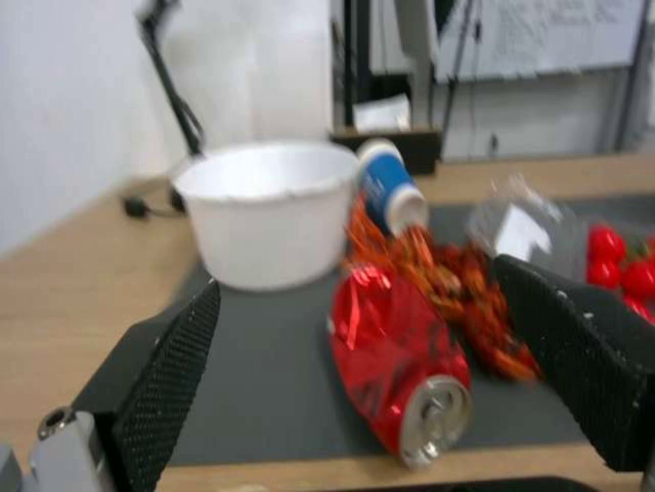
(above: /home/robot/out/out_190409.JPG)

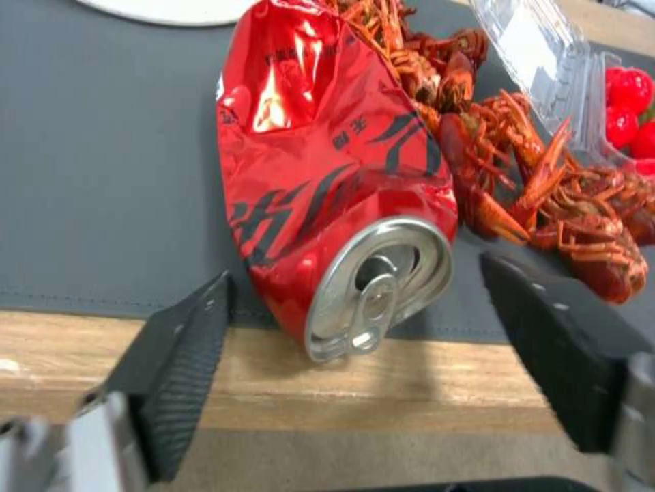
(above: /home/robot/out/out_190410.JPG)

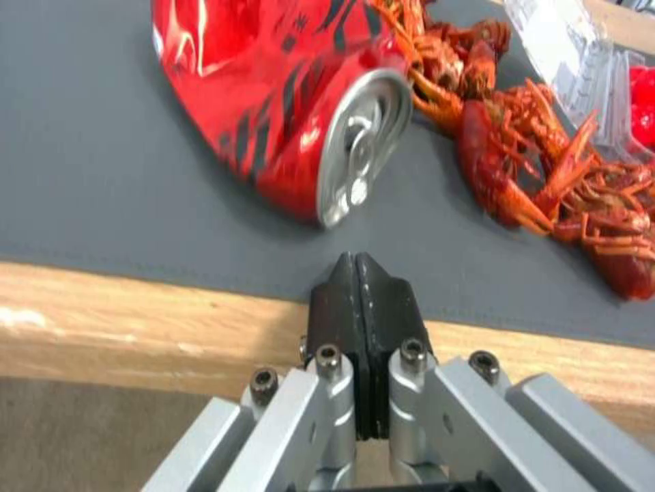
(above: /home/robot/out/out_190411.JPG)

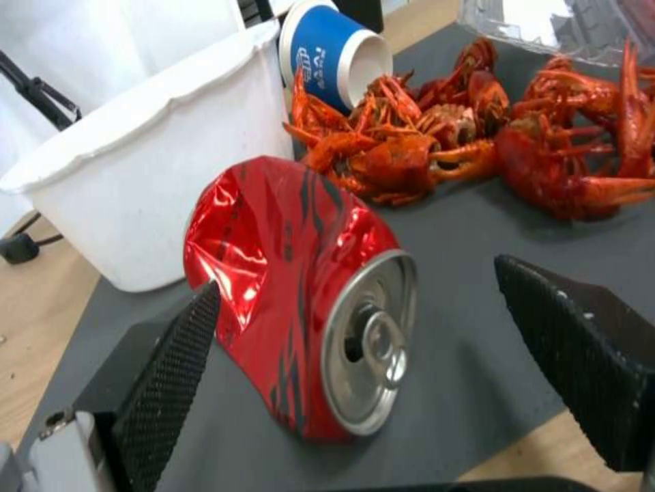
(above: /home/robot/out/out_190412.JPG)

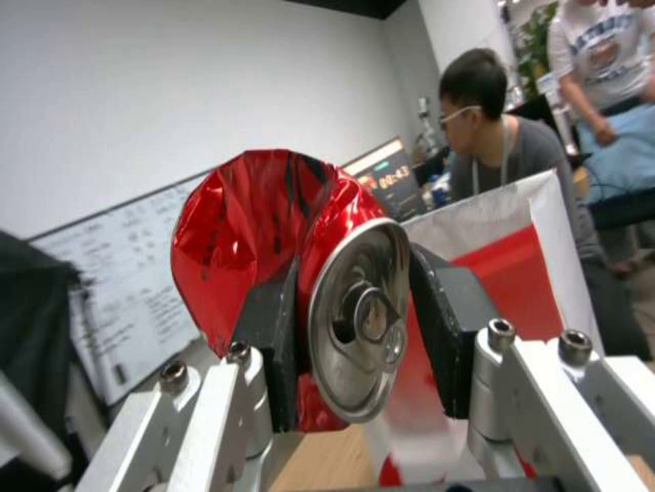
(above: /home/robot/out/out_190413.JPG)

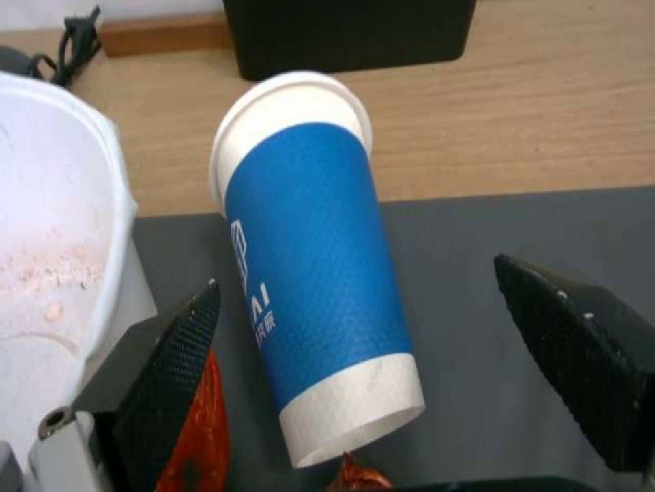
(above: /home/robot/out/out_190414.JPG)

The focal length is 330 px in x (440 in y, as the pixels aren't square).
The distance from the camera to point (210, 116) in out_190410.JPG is 7.1 inches.
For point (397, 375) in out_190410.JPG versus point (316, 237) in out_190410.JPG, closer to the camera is point (316, 237) in out_190410.JPG.
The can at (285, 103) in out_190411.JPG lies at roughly 5.2 inches from the camera.
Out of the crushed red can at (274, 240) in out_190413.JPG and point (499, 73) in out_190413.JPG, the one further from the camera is point (499, 73) in out_190413.JPG.
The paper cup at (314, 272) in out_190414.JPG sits 5.2 inches from the camera.
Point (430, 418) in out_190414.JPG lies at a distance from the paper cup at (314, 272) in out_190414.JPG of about 3.6 inches.
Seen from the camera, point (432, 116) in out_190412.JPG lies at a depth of 8.2 inches.
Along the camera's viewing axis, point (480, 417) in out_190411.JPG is 2.6 inches out.
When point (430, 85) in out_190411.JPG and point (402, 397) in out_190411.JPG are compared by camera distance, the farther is point (430, 85) in out_190411.JPG.
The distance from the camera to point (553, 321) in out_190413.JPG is 11.3 inches.
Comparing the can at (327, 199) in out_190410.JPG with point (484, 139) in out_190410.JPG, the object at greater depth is point (484, 139) in out_190410.JPG.
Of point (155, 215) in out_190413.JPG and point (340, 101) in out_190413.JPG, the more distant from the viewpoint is point (340, 101) in out_190413.JPG.
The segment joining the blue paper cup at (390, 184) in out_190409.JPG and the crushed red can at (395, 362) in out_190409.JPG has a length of 10.2 inches.
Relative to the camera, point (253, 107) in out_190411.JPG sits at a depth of 5.4 inches.
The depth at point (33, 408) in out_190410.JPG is 4.0 inches.
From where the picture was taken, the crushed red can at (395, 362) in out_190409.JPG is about 9.2 inches away.
